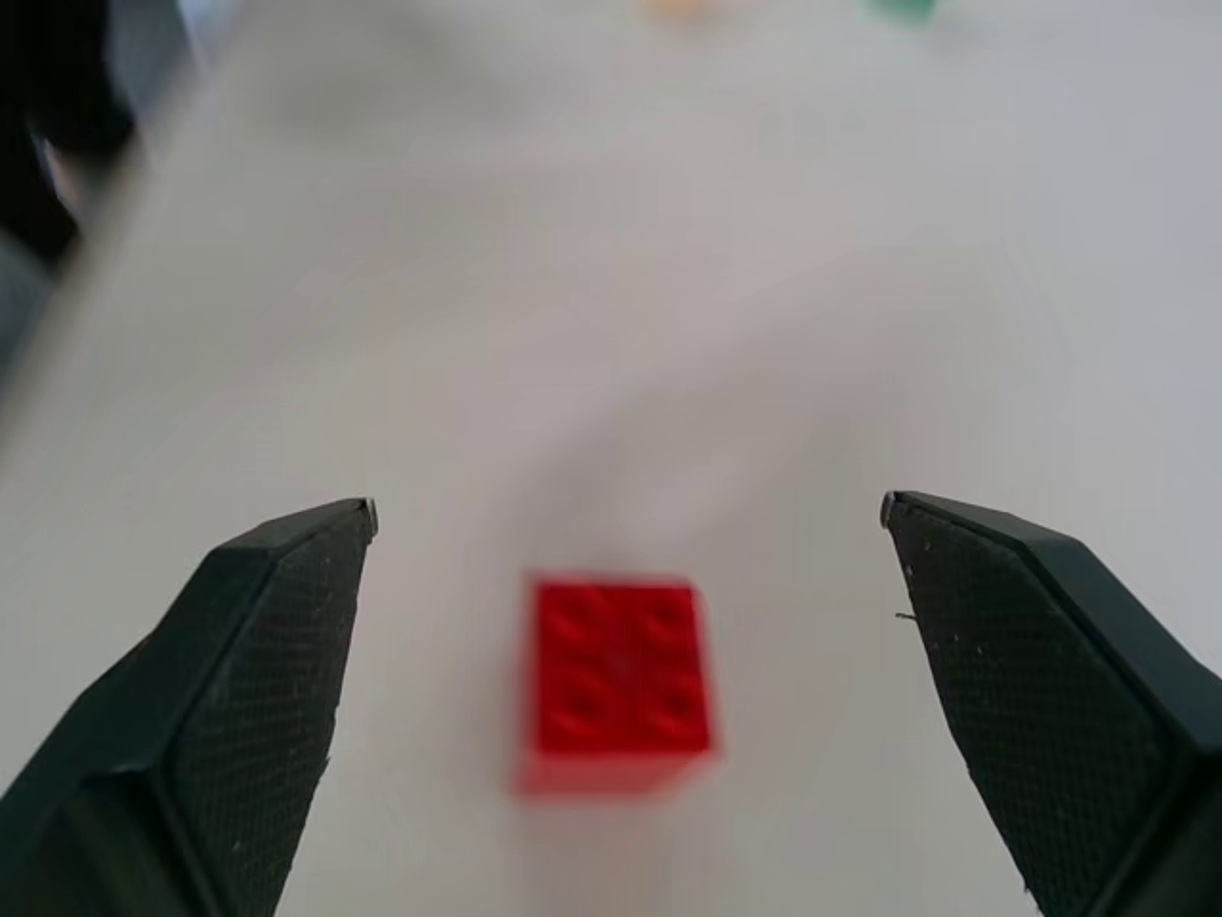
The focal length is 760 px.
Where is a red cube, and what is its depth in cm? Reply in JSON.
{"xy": [615, 681], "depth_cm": 12.8}
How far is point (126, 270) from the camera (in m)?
0.215
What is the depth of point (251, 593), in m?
0.068
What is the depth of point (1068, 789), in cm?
6.6
